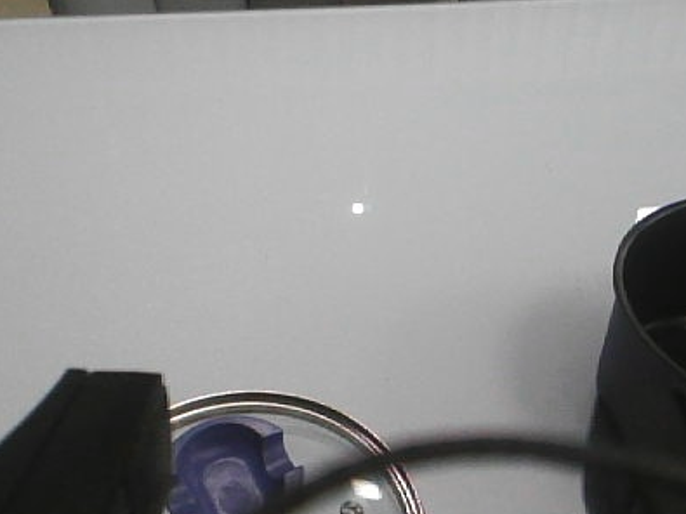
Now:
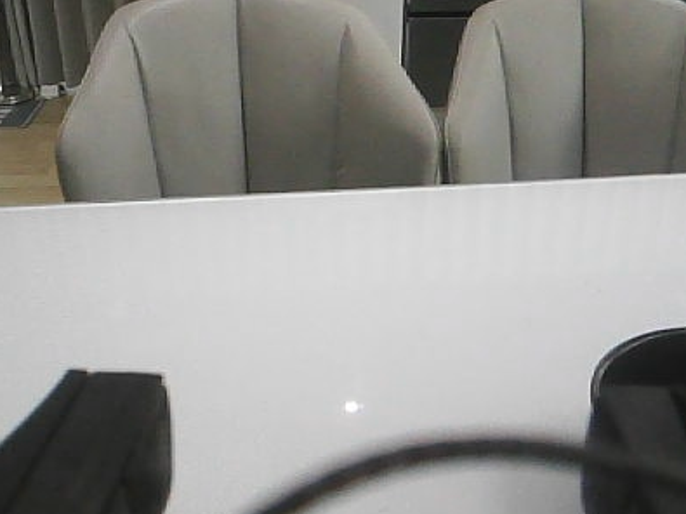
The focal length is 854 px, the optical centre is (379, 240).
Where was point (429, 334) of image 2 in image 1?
[440, 179]
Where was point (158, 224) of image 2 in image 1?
[150, 45]
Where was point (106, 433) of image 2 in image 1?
on the gripper
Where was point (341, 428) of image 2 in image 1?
[346, 285]
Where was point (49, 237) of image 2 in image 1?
[32, 58]
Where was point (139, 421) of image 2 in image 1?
on the gripper
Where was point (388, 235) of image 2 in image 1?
[398, 61]
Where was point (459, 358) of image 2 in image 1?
[471, 208]
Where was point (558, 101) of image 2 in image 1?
out of view
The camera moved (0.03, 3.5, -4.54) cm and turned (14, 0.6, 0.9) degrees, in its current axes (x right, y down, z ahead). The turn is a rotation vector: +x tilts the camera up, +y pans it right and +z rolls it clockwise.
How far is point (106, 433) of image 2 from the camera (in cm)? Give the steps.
Same point in image 1: it moves with the camera, so can't triangulate
Depth: about 10.1 cm
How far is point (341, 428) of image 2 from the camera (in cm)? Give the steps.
Same point in image 1: (346, 285)
Lens distortion: small
With the camera's turn undone = (346, 285) rotated by (-14, -0.6, -0.9) degrees = (338, 502)
Shift in y = 502 - 428 = 74 px
Pixels from centre = 502 - 240 = 262 px
Depth = (focal length * move down - pixels from centre * move ahead) / shift = (854 * 3.5 - 262 * (-4.54)) / 74 = (2989 - (-1189.48)) / 74 = 4178.48 / 74 = 56.5 cm
